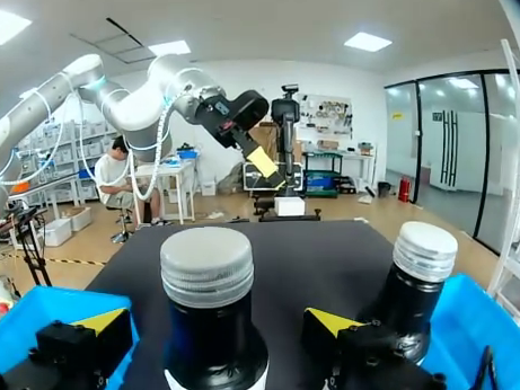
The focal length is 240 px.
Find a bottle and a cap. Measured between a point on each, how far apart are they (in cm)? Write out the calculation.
Bottle: at (216, 355), depth ≈ 9.9 cm
Cap: at (206, 262), depth ≈ 8.8 cm
Offset in the image plane ≈ 4.6 cm
Depth offset = 9.9 - 8.8 = 1.1 cm
Straight-line distance = √(offset in the image plane² + depth offset²) = √(4.6² + 1.1²) = 4.7 cm
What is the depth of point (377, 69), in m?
3.11
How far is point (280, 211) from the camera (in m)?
2.48
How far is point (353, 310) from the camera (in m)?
0.32
